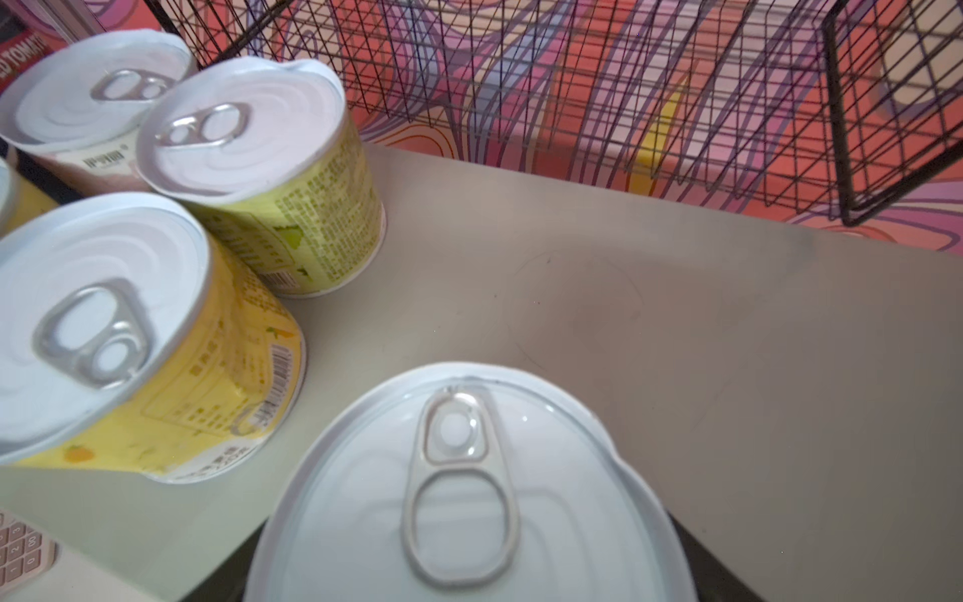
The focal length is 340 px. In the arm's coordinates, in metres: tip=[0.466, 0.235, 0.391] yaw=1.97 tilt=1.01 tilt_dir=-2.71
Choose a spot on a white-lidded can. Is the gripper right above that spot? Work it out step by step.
White-lidded can: pixel (75, 107)
Going straight down, the gripper lands at: (462, 497)
Gap right in the picture: about -0.152 m
Gap up in the picture: about 0.129 m
Picture right, in the arm's axes = (cos(yaw), sin(yaw)) = (cos(1.97), sin(1.97)) = (-0.389, 0.921)
Picture up, in the arm's axes = (-sin(yaw), cos(yaw)) = (-0.921, -0.389)
Move = gap right * picture right + gap up * picture up = -0.152 * (-0.389, 0.921) + 0.129 * (-0.921, -0.389) = (-0.060, -0.190) m
New position = tip + move = (0.466, 0.235) + (-0.060, -0.190) = (0.406, 0.045) m
Distance to move = sqrt((-0.060)^2 + (-0.190)^2) = 0.199 m
Lined up (within 0.02 m)? 0.199 >= 0.02, so no
